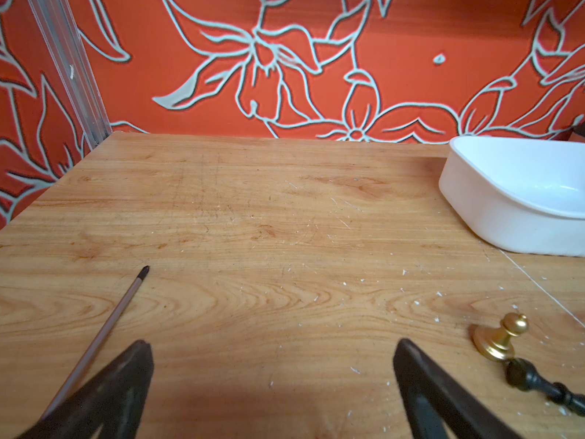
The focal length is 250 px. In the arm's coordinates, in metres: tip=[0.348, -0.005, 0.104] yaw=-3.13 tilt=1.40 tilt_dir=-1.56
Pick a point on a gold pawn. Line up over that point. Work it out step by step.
Gold pawn: pixel (491, 340)
Going straight down, the gripper lands at: (267, 430)
Offset right in the image ≈ 0.169 m
Offset up in the image ≈ 0.049 m
Image right, in the arm's axes = (cos(yaw), sin(yaw)) = (cos(-3.13), sin(-3.13)) = (-1.000, -0.012)
Image up, in the arm's axes = (-sin(yaw), cos(yaw)) = (0.012, -1.000)
Move = offset right × image right + offset up × image up = 0.169 × (-1.000, -0.012) + 0.049 × (0.012, -1.000) = (-0.168, -0.051) m
New position = tip + move = (0.348, -0.005) + (-0.168, -0.051) = (0.180, -0.056) m
Length of the move = √((-0.168)² + (-0.051)²) = 0.176 m
Lined up before moving (within 0.02 m)? 0.176 ≥ 0.02, so no
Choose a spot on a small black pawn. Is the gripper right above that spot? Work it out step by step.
Small black pawn: pixel (523, 377)
Going straight down, the gripper lands at: (267, 430)
Offset right in the image ≈ 0.174 m
Offset up in the image ≈ 0.025 m
Image right, in the arm's axes = (cos(yaw), sin(yaw)) = (cos(-3.13), sin(-3.13)) = (-1.000, -0.012)
Image up, in the arm's axes = (-sin(yaw), cos(yaw)) = (0.012, -1.000)
Move = offset right × image right + offset up × image up = 0.174 × (-1.000, -0.012) + 0.025 × (0.012, -1.000) = (-0.174, -0.027) m
New position = tip + move = (0.348, -0.005) + (-0.174, -0.027) = (0.174, -0.032) m
Length of the move = √((-0.174)² + (-0.027)²) = 0.176 m
Lined up (within 0.02 m)? 0.176 ≥ 0.02, so no
